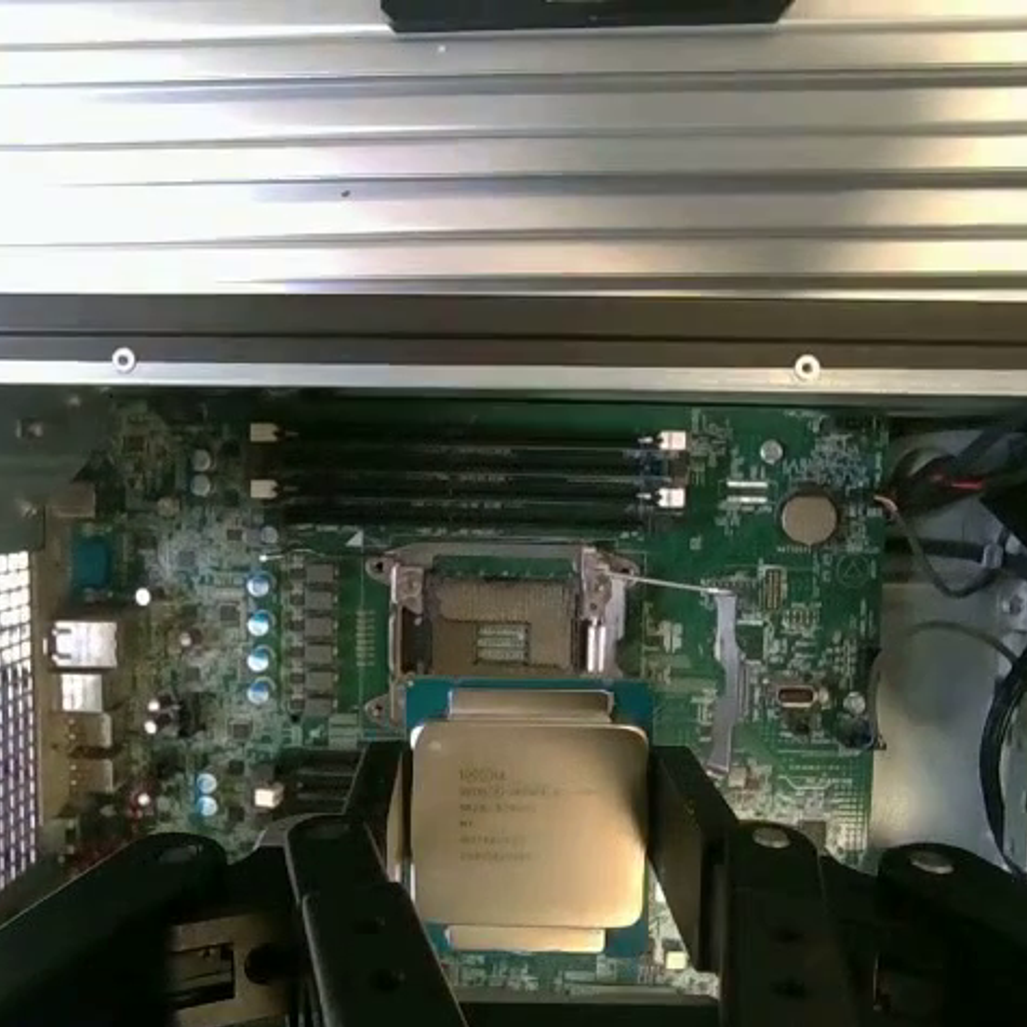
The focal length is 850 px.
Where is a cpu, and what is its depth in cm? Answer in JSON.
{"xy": [530, 820], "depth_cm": 13.3}
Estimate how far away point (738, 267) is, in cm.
17.1
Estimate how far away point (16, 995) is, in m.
0.074
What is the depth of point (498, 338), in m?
0.173
